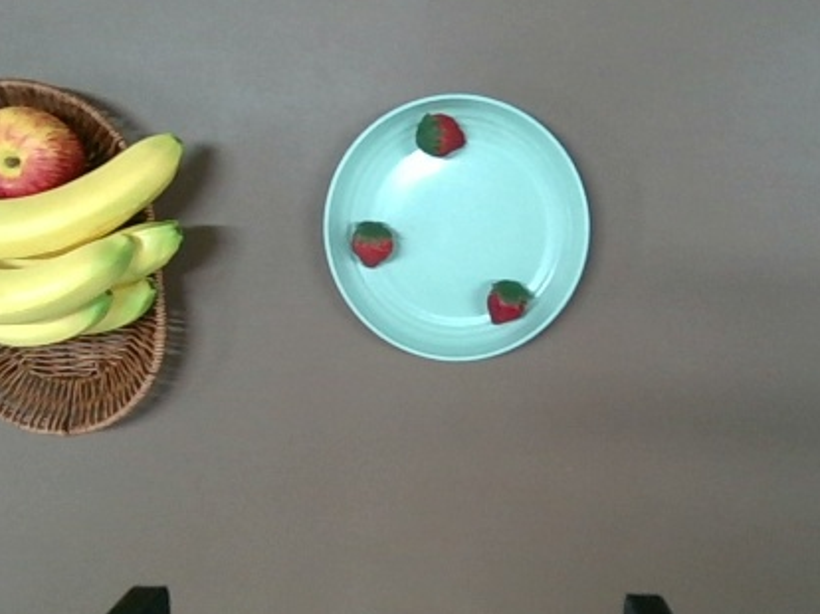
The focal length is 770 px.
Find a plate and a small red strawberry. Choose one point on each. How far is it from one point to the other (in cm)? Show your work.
Plate: at (482, 214), depth ≈ 59.2 cm
Small red strawberry: at (508, 298), depth ≈ 58.0 cm
Offset in the image plane ≈ 6.8 cm
Depth offset = 59.2 - 58.0 = 1.2 cm
Distance = √(offset in the image plane² + depth offset²) = √(6.8² + 1.2²) = 6.9 cm
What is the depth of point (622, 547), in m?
0.649
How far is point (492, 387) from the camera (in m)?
0.625
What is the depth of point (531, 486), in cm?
64.2
